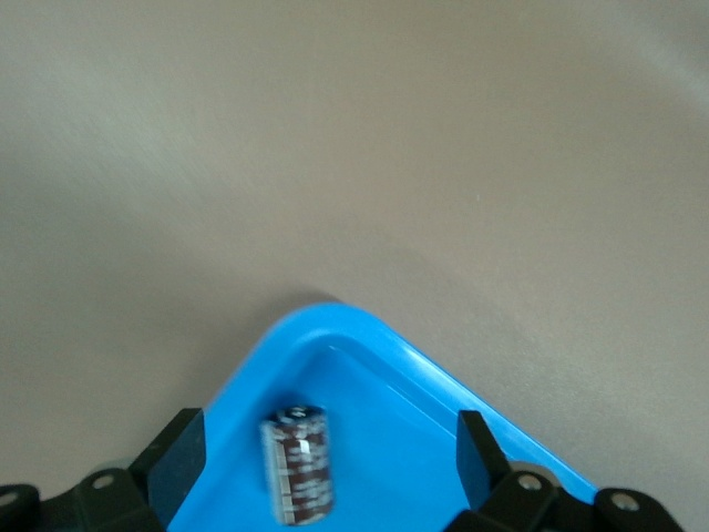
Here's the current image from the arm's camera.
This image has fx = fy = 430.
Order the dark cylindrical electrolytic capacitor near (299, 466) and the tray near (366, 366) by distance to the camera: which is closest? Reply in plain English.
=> Comparing the dark cylindrical electrolytic capacitor near (299, 466) and the tray near (366, 366), the smaller distance from the camera belongs to the dark cylindrical electrolytic capacitor.
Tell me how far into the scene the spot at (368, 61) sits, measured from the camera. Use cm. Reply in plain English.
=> The spot at (368, 61) is at a depth of 22.9cm.
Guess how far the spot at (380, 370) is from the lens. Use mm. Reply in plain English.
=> The spot at (380, 370) is at a depth of 217mm.
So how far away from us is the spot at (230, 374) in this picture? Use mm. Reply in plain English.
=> From the viewpoint of this photo, the spot at (230, 374) is 218mm away.
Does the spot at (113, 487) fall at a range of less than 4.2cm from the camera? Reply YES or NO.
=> NO
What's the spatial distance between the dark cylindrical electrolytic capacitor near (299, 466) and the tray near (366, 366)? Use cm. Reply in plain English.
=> From the dark cylindrical electrolytic capacitor near (299, 466) to the tray near (366, 366) it is 5.7cm.
